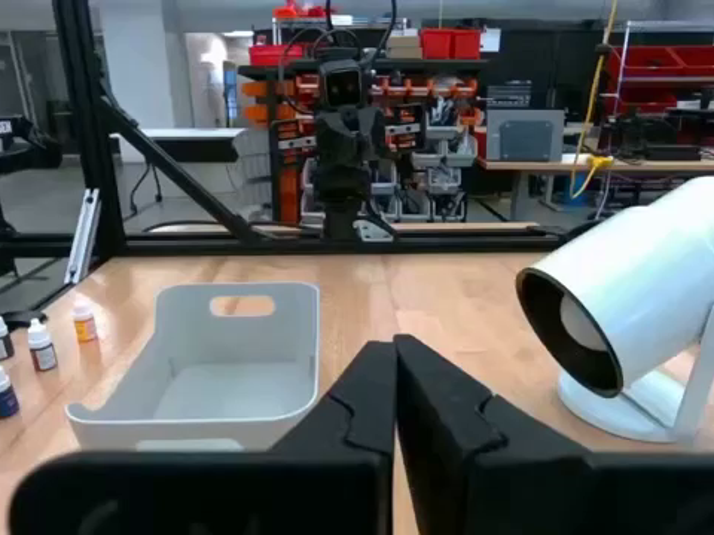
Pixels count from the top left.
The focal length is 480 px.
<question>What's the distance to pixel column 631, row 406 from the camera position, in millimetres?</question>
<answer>The depth is 382 millimetres.</answer>
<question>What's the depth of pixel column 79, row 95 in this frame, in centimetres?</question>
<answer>Somewhere near 65.7 centimetres.</answer>
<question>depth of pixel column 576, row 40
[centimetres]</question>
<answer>It's roughly 378.0 centimetres from the lens.</answer>
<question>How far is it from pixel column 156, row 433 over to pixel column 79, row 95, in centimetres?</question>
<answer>Roughly 59.3 centimetres.</answer>
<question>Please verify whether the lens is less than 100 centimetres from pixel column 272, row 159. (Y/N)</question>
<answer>N.</answer>
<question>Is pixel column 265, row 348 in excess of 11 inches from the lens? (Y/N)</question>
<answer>Y.</answer>
